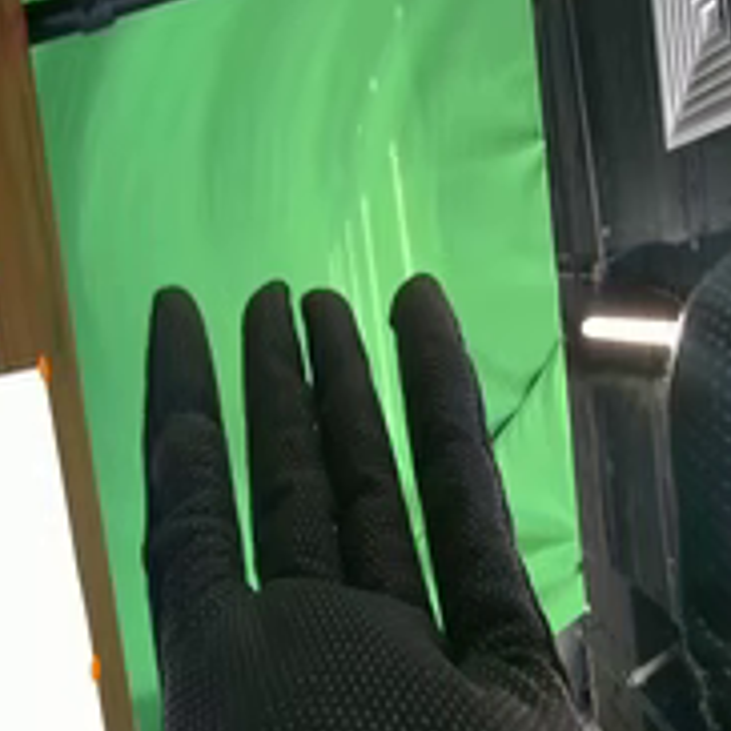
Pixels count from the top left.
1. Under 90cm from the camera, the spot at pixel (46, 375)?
Yes.
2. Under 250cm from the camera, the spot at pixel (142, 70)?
Yes.
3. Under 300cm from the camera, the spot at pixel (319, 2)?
Yes.
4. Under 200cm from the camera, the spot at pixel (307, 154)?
Yes.
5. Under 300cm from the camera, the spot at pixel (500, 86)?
Yes.
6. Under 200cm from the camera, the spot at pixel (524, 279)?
Yes.
